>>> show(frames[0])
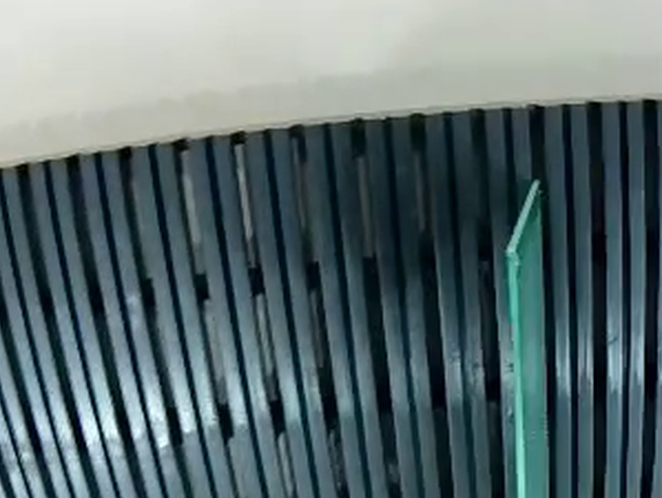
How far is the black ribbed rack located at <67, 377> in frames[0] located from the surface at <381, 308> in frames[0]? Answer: 10.0cm.
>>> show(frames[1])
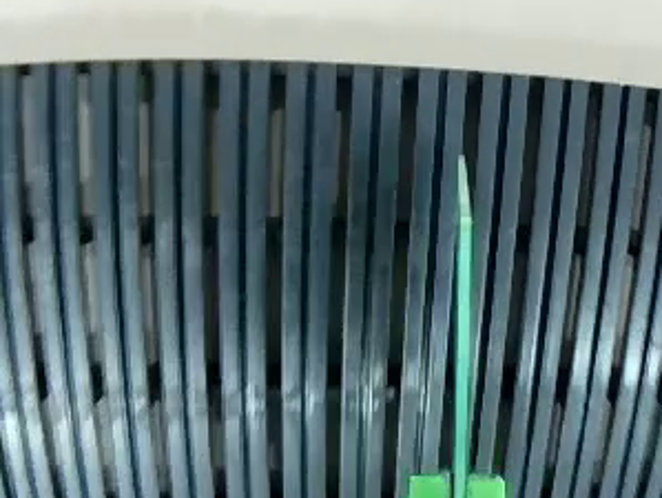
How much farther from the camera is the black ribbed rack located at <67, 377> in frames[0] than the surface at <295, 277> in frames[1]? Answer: 3.4cm.
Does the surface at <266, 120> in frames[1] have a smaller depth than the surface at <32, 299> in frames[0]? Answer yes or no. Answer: Yes.
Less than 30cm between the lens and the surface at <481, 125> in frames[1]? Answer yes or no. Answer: Yes.
